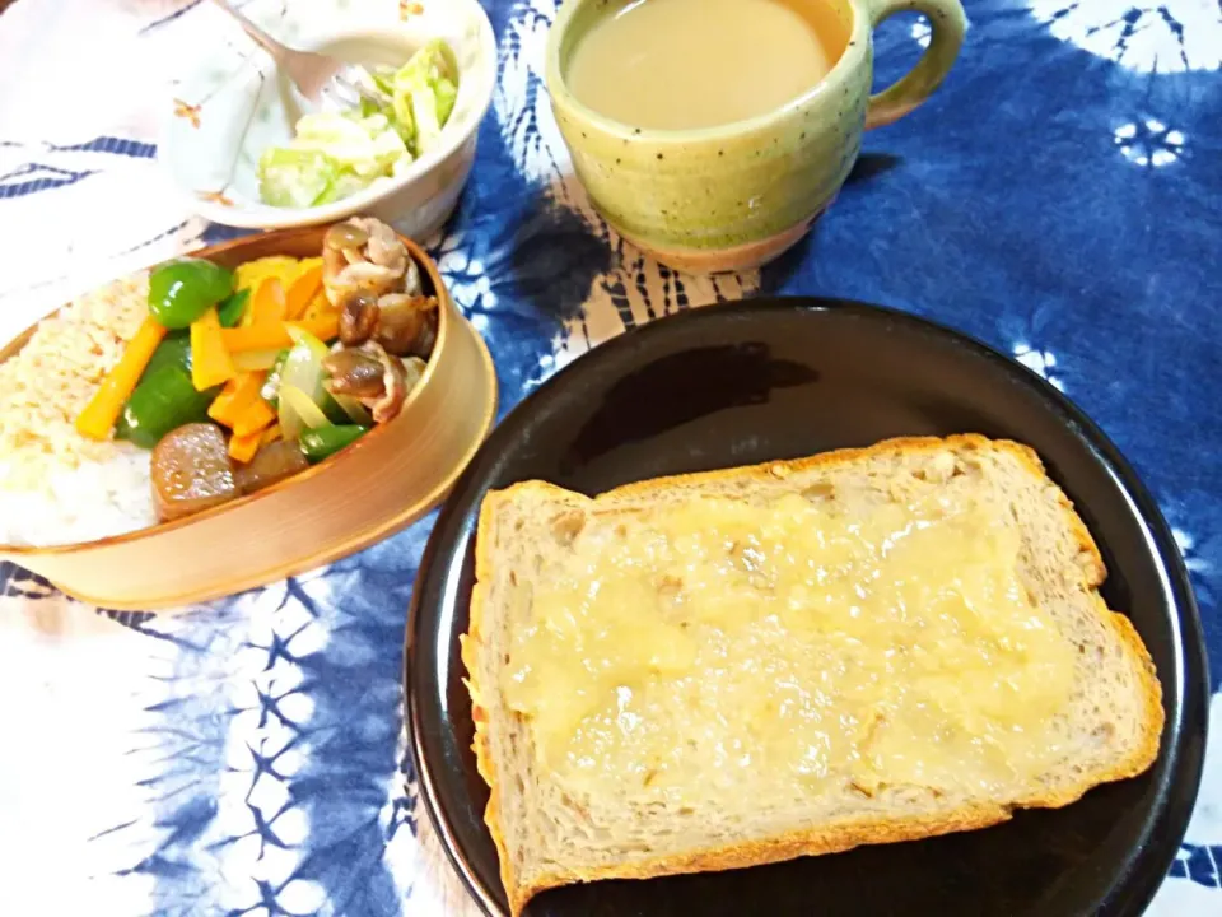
Input: Tell me how far into the scene the shredded lettuce at column 365, row 134 sits, measured from the camera. Tell me briefly.
Output: Looks like 389 mm.
Input: Give me the depth of the green bell pepper slice at column 162, row 405. Answer in a sentence.
Output: The camera is 342 mm from the green bell pepper slice at column 162, row 405.
Input: What's the distance to the orange carrot piece at column 120, row 382 from the camera position? Tell me briefly.
Output: 348 mm from the camera.
Input: What's the distance from my viewpoint to the sauteed mushroom at column 363, row 259? Answer in a sentence.
Output: Its depth is about 345 mm.
